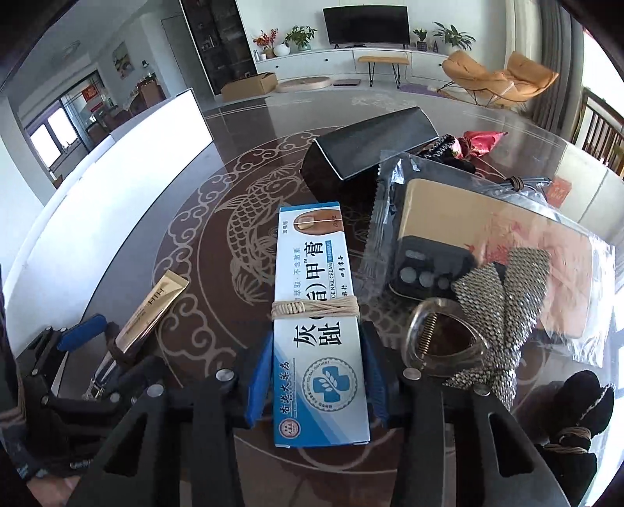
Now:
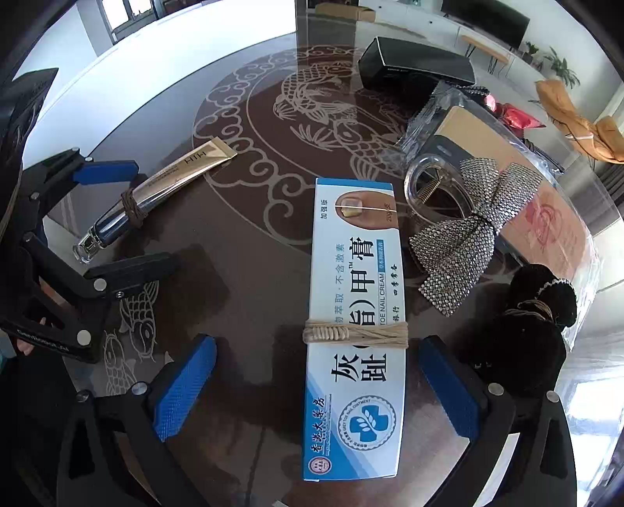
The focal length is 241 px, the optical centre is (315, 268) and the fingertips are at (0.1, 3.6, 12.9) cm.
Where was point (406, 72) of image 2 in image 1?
[367, 171]
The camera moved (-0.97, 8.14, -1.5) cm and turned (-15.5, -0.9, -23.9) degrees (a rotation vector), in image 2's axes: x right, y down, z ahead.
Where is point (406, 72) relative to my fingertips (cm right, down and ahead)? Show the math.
In image 1: (367, 171)
Lens distortion: too large to triangulate
Depth ≈ 13.3 cm
Right of the camera ≈ 7.3 cm
Down from the camera ≈ -15.6 cm
Offset = (right, down, depth) − fingertips = (7.3, -15.6, 13.3) − (0.1, 3.6, 12.9) = (7.2, -19.2, 0.4) cm
Is that point where the fingertips would close? no
